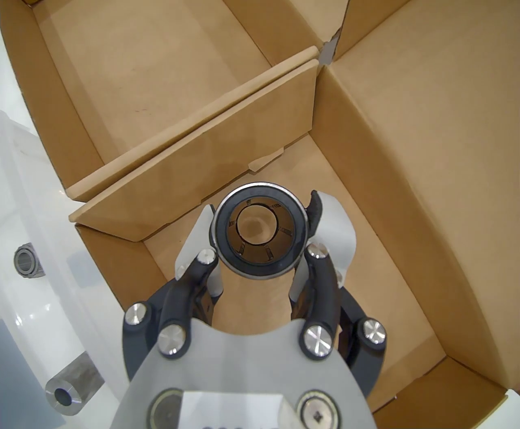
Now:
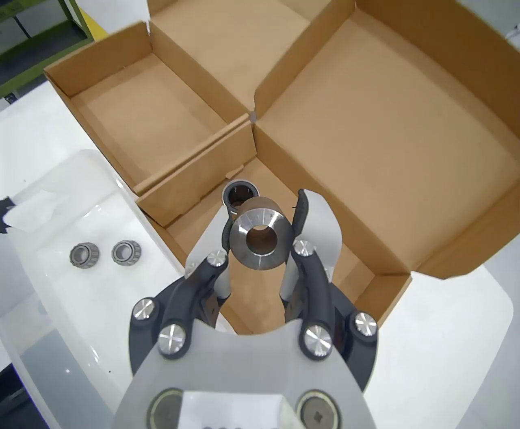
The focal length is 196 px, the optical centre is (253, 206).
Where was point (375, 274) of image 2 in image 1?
[451, 360]
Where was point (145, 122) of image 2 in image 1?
[127, 48]
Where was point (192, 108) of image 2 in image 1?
[208, 26]
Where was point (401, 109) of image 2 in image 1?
out of view
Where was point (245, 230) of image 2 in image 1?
moved
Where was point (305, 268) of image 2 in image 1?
on the gripper
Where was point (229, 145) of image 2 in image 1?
[263, 111]
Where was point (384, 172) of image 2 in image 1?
out of view
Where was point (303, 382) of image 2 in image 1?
on the gripper
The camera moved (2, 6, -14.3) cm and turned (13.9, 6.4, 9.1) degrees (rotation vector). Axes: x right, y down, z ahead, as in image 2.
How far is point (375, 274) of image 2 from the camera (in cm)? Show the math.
In image 1: (451, 360)
Lens distortion: too large to triangulate
Estimated depth ≈ 30.3 cm
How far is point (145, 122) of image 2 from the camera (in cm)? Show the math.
In image 1: (127, 48)
Lens distortion: too large to triangulate
Estimated depth ≈ 35.8 cm
